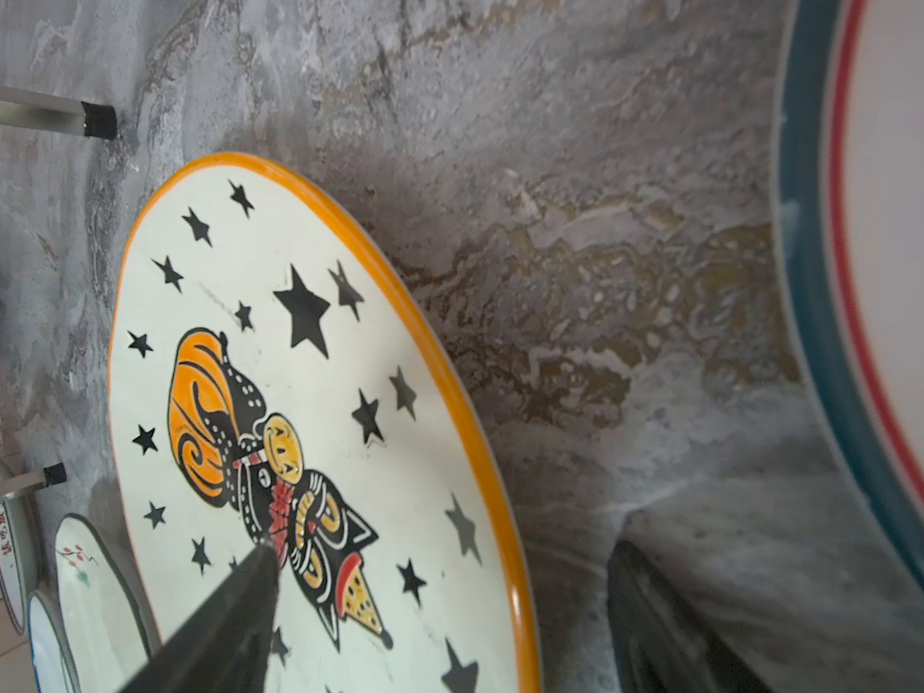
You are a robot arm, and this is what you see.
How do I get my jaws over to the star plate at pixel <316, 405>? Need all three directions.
It's 3.9 cm left, 0.7 cm up and 4.4 cm forward.
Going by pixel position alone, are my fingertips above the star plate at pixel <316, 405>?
No.
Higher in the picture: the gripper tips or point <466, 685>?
In the picture, the gripper tips appear higher than point <466, 685>.
